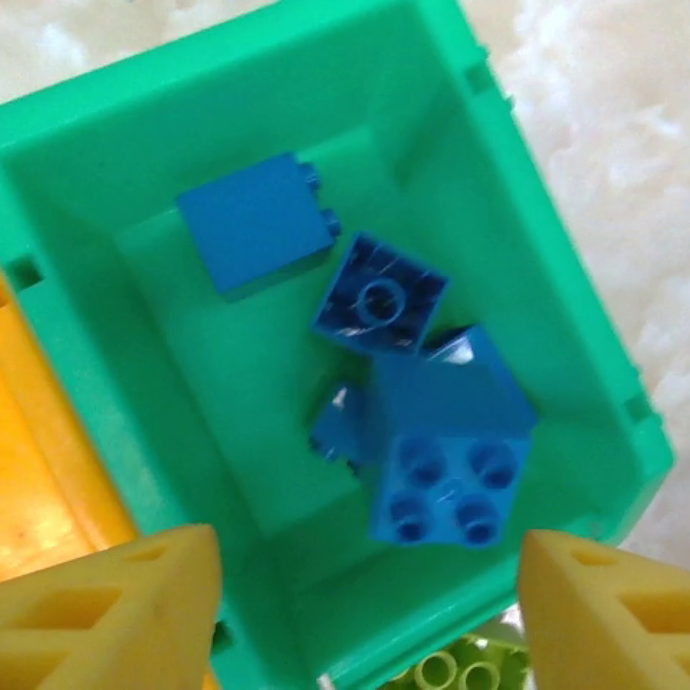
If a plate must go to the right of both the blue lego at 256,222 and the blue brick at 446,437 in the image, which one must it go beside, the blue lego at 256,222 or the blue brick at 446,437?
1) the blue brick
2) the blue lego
1) the blue brick

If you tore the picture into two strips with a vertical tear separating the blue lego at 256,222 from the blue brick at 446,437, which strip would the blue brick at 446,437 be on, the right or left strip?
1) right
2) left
1) right

